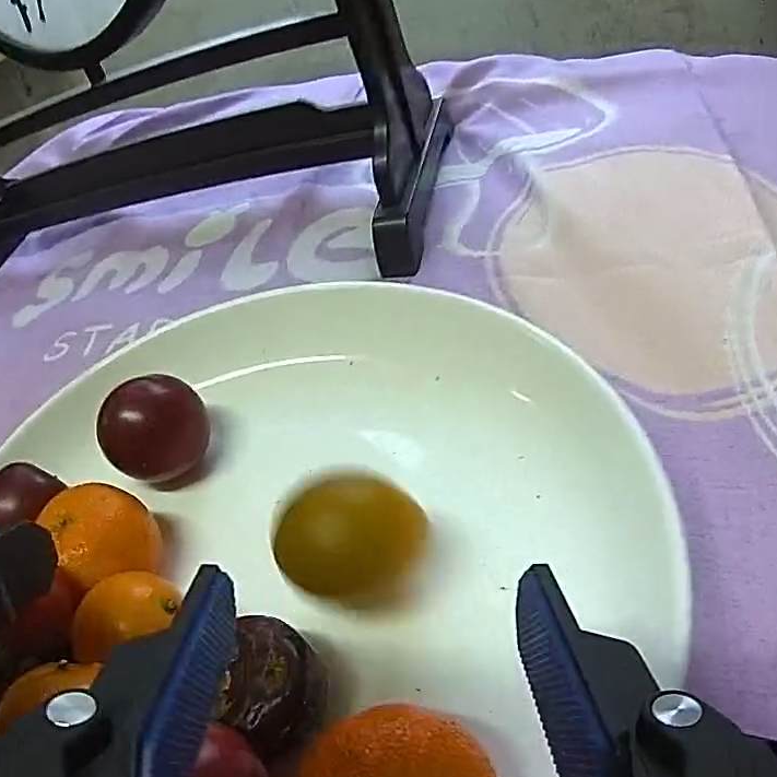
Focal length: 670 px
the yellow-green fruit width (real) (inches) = 1.5
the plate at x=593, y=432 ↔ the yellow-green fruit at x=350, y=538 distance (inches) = 3.0
